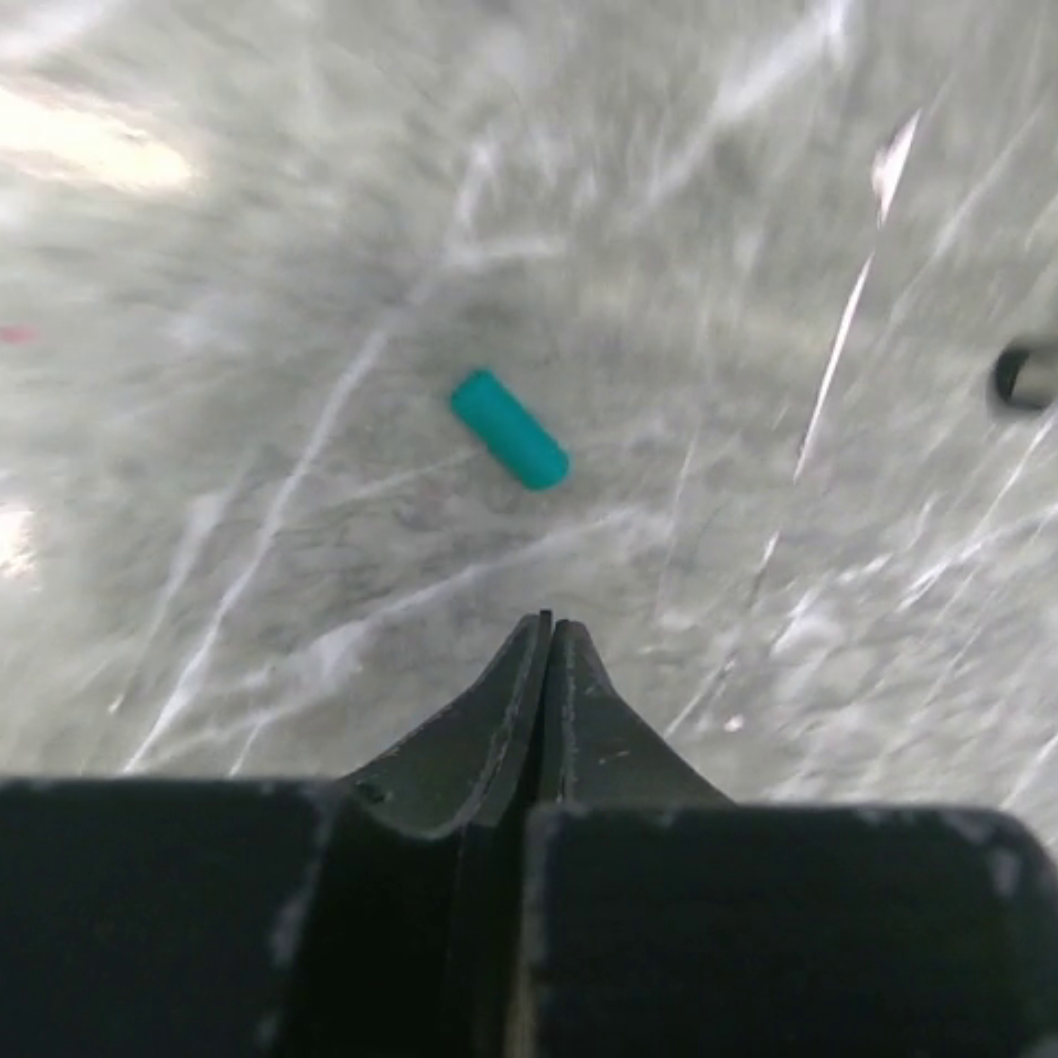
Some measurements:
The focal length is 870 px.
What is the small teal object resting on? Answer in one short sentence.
The teal object is on a gray surface with white marble-like streaks.

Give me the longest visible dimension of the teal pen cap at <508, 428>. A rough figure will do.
approx. 3 centimetres

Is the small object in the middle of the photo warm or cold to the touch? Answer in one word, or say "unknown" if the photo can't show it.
Unknown

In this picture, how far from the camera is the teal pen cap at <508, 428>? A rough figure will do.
approx. 19 centimetres

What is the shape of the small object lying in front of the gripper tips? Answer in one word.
Cylindrical

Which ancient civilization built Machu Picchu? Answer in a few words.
The Inca civilization

